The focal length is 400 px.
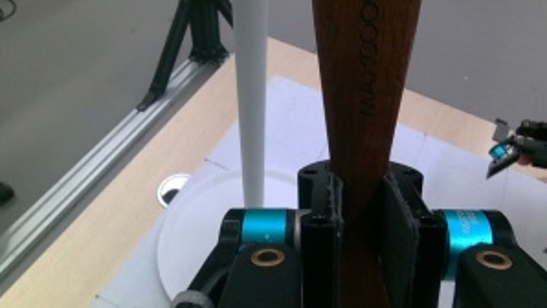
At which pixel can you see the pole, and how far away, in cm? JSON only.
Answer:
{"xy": [252, 74], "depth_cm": 23.9}

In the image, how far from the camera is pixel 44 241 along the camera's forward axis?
3.696ft

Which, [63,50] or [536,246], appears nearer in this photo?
[536,246]

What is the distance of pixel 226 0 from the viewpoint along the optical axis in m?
1.399

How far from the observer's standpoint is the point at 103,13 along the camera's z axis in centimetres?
173.1

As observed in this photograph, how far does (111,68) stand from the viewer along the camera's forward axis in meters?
1.539

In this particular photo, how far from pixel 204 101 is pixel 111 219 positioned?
222 mm

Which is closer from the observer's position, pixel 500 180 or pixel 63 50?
pixel 500 180

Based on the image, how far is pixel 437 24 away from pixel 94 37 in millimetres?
1499

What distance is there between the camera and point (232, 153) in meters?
0.542

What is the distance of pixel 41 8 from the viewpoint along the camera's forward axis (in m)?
1.726

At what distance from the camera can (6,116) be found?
137.9 centimetres

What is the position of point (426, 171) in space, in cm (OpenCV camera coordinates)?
(21.5, 2.4, 53.7)

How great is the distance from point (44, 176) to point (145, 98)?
396 millimetres

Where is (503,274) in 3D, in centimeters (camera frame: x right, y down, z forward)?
(3.6, 1.9, 5.7)

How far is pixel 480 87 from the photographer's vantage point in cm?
161.4

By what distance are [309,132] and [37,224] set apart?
92.6 cm

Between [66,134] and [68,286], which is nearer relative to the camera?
[68,286]
